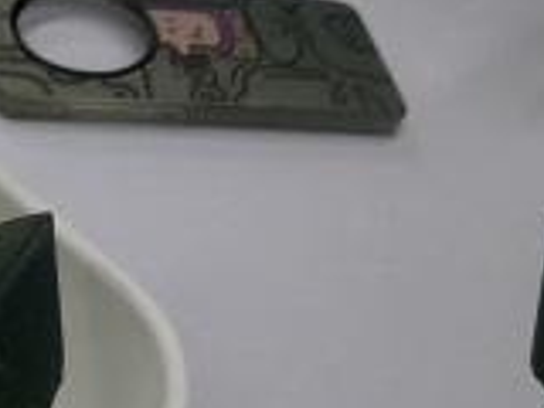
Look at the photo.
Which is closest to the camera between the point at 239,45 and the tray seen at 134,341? tray seen at 134,341
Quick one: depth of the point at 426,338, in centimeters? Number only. 24.9
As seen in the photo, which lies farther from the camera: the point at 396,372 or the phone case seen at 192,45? phone case seen at 192,45
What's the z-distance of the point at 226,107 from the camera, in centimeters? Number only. 27.8
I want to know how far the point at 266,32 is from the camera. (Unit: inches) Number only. 12.5
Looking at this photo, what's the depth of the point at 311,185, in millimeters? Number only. 281
